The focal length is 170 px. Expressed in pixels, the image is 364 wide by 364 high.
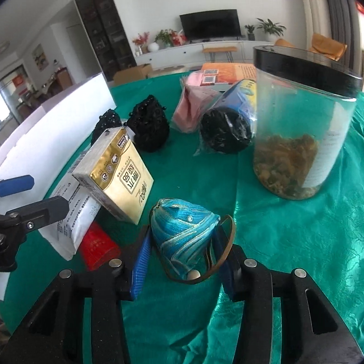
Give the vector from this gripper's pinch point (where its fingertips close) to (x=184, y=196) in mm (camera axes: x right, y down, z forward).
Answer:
(1, -25, 48)

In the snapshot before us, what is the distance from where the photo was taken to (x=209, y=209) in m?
0.161

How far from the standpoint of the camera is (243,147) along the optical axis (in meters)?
0.163

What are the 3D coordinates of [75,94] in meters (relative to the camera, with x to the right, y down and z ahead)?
(-0.211, -0.174, 0.261)

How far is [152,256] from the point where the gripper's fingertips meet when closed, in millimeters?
40

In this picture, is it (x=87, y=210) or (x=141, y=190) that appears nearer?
(x=87, y=210)

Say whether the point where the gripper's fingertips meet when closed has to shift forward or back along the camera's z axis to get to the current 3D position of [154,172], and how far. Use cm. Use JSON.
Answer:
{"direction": "forward", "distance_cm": 8.0}

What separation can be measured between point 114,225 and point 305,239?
188mm

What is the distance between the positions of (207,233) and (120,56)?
11.426 feet

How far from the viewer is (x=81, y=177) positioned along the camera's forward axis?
113mm

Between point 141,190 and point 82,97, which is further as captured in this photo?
point 82,97

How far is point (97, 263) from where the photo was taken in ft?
0.400

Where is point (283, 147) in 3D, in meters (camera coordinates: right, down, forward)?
(0.074, -0.026, 0.109)

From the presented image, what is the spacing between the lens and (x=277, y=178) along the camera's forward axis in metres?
0.132

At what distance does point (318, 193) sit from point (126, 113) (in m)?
0.379

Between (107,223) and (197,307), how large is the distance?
0.126 meters

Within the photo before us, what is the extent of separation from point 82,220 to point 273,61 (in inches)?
7.31

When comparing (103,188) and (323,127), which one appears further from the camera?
(103,188)

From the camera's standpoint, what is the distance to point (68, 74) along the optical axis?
2834 millimetres

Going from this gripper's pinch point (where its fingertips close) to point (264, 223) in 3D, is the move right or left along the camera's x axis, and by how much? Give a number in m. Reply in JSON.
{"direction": "right", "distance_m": 0.073}

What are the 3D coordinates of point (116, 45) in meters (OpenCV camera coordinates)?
(-1.160, -2.476, 2.224)

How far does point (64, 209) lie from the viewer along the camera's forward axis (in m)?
0.112

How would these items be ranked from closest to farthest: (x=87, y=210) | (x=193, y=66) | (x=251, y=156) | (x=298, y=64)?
(x=298, y=64)
(x=87, y=210)
(x=251, y=156)
(x=193, y=66)

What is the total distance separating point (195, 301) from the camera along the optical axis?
110mm

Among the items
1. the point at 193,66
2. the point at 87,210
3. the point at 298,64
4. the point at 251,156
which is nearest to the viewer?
the point at 298,64

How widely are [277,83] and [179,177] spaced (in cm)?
14.0

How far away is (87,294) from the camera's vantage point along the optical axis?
0.192ft
